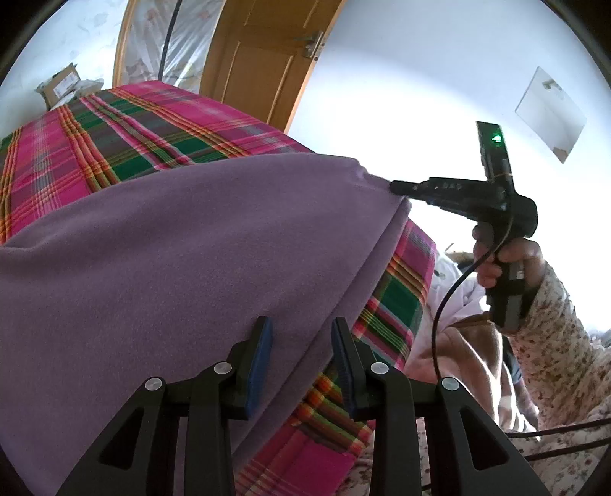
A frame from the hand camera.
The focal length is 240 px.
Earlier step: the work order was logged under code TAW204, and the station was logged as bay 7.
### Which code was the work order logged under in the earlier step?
The work order was logged under code TAW204.

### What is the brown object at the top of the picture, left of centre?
A wooden door

### I want the one farther from the camera, point (266, 287) or point (452, 412).
point (266, 287)

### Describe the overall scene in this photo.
A piece of purple fabric lies over a plaid-covered surface in a room with pale walls and a wooden door. Two black gripper jaws reach in from the bottom, while a person on the right holds a black handheld device whose tip is at the edge of the fabric.

### Camera distance of the purple fleece garment @ (183, 244)?
approximately 12.9 cm

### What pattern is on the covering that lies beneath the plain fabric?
It has a plaid pattern in pink, green, black and yellow.

### Point (404, 405) vs point (213, 296): is the first one farther from the camera?
nope

